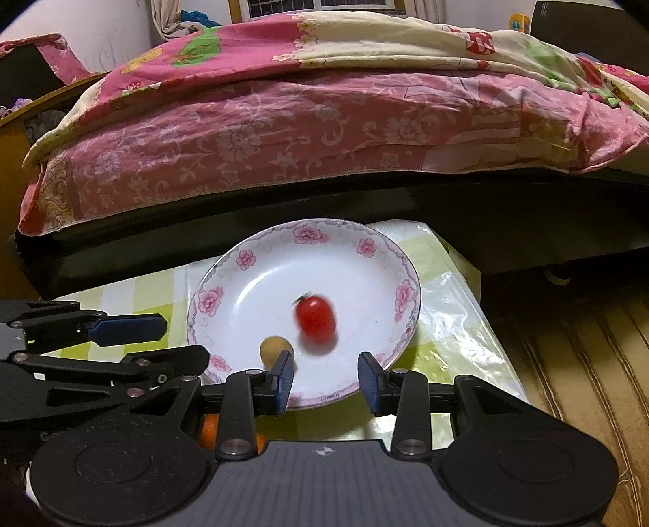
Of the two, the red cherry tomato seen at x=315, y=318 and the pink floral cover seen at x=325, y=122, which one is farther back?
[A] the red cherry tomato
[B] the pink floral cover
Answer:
B
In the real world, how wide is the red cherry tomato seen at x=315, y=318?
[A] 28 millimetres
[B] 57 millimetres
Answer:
A
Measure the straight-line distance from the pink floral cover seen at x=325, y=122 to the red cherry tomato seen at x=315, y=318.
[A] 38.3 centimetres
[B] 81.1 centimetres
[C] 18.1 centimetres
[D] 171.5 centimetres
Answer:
C
